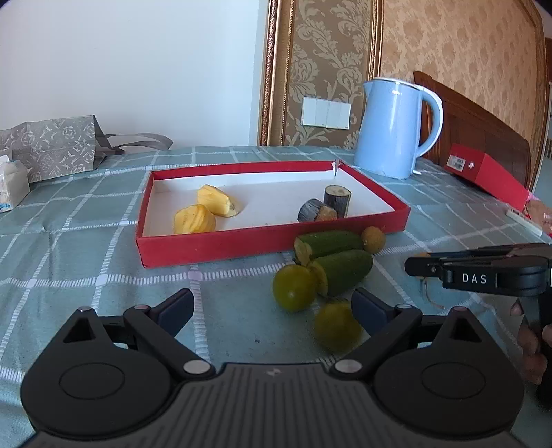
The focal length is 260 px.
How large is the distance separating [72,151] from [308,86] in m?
0.66

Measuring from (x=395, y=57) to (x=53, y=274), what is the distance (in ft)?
3.78

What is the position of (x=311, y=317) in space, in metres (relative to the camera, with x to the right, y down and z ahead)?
(0.029, 0.067, 0.188)

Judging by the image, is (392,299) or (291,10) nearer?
(392,299)

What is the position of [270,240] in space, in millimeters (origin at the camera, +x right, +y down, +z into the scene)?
(-3, 9, 241)

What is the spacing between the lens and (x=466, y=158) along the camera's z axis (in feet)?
1.96

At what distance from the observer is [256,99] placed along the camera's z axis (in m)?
0.71

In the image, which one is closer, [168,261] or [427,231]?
[168,261]

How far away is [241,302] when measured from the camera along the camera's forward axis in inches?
7.75

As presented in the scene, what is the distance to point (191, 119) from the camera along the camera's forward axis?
721 millimetres

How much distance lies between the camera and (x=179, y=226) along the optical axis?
9.74 inches

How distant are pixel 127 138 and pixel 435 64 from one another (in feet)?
4.08

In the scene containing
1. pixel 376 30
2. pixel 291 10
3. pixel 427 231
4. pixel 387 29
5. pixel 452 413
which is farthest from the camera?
pixel 387 29

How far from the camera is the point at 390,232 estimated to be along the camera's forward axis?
303 millimetres

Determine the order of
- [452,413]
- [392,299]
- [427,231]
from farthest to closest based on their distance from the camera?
[427,231] → [392,299] → [452,413]

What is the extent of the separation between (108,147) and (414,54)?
1.15 meters

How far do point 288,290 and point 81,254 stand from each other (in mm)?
218

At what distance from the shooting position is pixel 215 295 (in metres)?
0.20

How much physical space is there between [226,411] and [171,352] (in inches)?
1.20

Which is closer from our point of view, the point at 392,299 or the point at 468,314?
the point at 468,314

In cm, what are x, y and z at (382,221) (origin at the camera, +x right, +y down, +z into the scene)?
(12.8, -1.1, 28.4)

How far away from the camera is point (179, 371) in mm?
57

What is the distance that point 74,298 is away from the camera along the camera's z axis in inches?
6.60
